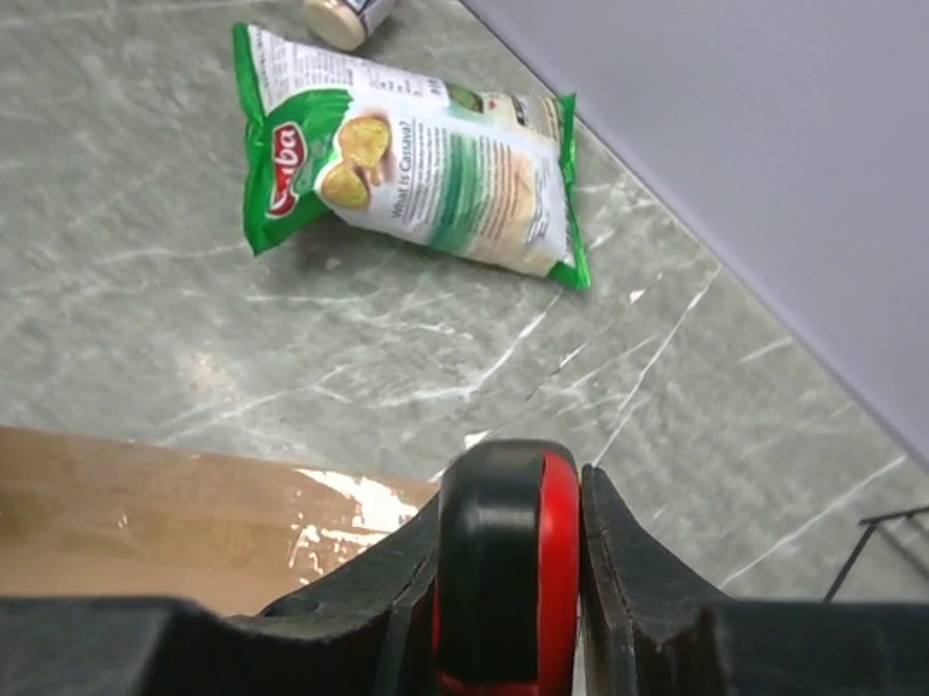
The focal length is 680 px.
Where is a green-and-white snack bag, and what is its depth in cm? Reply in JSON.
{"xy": [429, 161], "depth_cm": 46.9}
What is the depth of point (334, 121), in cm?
45.0
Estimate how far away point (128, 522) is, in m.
0.231
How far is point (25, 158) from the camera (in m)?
0.490
